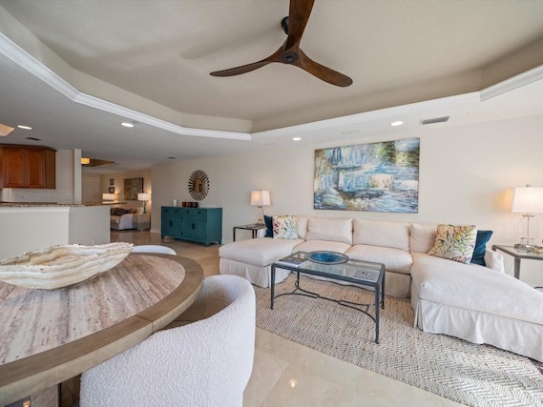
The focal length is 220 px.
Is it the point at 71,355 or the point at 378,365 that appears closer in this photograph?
the point at 71,355

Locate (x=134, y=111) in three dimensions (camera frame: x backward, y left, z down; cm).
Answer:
(-275, 172, -116)

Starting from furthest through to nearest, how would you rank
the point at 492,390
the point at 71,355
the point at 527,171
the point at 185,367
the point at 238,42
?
1. the point at 527,171
2. the point at 238,42
3. the point at 492,390
4. the point at 185,367
5. the point at 71,355

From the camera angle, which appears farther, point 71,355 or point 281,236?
point 281,236

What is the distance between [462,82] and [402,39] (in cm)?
108

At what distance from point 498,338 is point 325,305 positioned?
4.33 feet

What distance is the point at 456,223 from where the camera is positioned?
292 cm

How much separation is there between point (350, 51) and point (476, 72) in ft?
4.73

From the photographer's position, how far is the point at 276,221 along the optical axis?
356 centimetres

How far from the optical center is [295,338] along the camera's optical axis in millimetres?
1765

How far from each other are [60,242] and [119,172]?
19.1 feet

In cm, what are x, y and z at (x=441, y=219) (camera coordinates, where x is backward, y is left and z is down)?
(-299, -239, 23)

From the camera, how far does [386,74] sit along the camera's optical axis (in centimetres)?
231

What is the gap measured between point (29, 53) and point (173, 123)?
1639mm

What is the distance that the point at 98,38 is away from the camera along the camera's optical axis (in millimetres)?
1872

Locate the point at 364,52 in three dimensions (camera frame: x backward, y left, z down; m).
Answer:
(-1.98, -0.85, -1.39)

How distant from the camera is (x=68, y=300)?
2.71ft

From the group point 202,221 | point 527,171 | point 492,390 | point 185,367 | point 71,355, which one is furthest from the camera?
point 202,221

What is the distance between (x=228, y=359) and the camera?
787 millimetres

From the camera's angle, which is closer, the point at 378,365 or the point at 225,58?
the point at 378,365

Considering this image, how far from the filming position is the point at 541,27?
1.65m

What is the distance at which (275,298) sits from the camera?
7.92ft

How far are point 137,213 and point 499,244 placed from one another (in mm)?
8584
